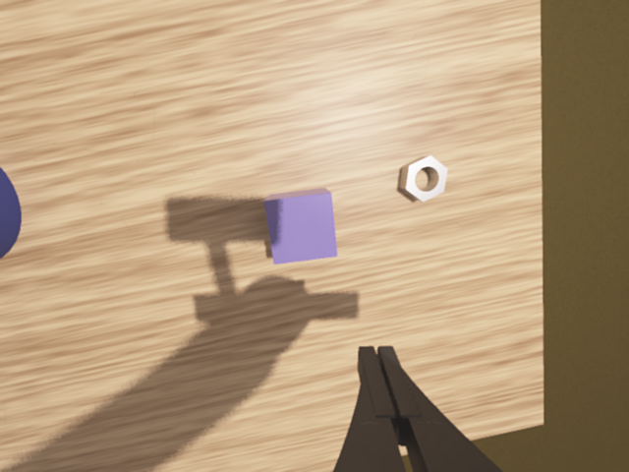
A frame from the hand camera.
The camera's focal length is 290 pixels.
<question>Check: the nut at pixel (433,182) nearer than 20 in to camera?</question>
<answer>yes</answer>
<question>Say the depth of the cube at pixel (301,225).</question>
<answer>approximately 8.2 in</answer>
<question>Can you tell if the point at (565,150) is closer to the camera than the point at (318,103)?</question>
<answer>no</answer>
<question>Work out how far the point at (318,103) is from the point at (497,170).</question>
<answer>approximately 6.6 in</answer>
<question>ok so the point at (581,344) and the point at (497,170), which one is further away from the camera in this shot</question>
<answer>the point at (581,344)</answer>
